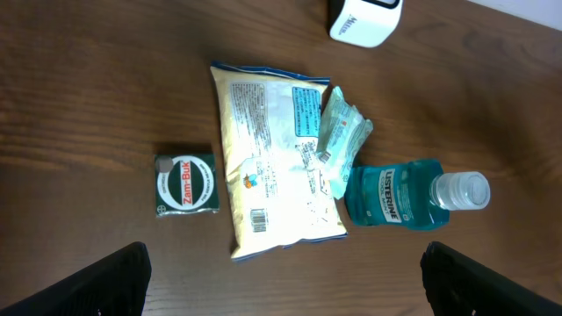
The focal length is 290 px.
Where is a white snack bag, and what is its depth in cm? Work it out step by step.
Location: (277, 183)
Endpoints: (269, 68), (289, 244)
Size in pixels = sqrt((289 - 269)^2 + (244 - 68)^2) = 177 px
Physical size ≈ 19.4 cm
Depth = focal length * physical size / size in pixels = 290 * 19.4 / 177 = 31.8 cm
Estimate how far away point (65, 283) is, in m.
0.064
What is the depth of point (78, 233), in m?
0.273
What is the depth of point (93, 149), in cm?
28.9
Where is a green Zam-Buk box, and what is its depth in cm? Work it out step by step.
Location: (186, 172)
Endpoints: (156, 185), (216, 182)
Size in pixels = sqrt((216 - 156)^2 + (185 - 182)^2) = 60 px
Physical size ≈ 5.9 cm
Depth = focal length * physical size / size in pixels = 290 * 5.9 / 60 = 28.5 cm
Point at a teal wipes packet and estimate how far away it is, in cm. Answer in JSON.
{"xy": [346, 128], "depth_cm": 36.0}
